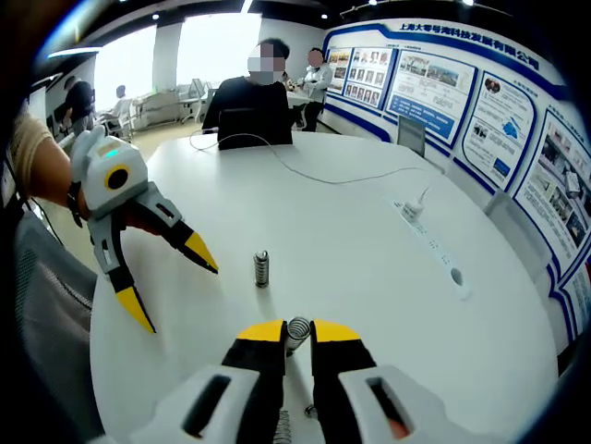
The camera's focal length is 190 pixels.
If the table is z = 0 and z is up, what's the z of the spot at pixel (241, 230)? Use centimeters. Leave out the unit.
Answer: 0.0
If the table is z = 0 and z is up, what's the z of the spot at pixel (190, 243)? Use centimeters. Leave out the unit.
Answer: 5.8
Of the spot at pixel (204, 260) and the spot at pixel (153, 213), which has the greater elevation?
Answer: spot at pixel (153, 213)
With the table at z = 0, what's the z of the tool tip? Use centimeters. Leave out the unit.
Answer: 7.8
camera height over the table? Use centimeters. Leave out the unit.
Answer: 20.7
